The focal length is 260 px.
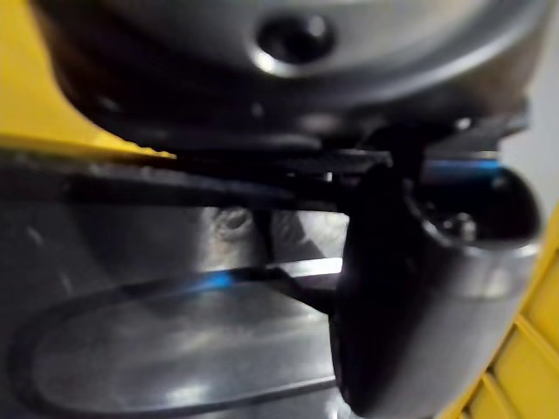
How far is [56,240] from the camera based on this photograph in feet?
0.218

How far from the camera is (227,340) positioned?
0.109 m

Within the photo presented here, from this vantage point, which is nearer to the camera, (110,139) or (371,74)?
(371,74)

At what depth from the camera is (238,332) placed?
0.108 metres

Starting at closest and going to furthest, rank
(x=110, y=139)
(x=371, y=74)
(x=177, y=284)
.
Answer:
(x=371, y=74)
(x=110, y=139)
(x=177, y=284)

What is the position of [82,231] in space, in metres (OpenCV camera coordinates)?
(-0.052, 0.002, 0.066)

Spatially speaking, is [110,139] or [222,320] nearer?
[110,139]

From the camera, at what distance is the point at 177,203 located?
0.069 m

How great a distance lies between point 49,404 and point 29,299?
0.132 ft

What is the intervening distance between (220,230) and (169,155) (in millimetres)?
25

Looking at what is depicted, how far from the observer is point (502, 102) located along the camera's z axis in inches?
1.97

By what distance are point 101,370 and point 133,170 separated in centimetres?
8.5

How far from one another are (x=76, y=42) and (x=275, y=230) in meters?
0.061

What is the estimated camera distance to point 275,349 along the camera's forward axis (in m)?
0.113

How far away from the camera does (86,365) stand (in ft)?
0.319

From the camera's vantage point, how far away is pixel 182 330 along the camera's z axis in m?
0.102

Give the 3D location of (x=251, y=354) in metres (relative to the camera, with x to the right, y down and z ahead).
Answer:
(-0.018, 0.058, 0.114)

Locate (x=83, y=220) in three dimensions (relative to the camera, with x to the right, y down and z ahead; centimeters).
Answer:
(-5.1, -0.1, 6.4)

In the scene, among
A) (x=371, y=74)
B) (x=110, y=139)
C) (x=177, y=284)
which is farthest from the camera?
(x=177, y=284)

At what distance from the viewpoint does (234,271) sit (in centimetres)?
9.5

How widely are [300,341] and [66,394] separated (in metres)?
0.090

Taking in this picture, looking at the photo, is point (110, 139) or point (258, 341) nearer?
point (110, 139)

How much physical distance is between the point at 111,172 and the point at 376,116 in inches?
2.33
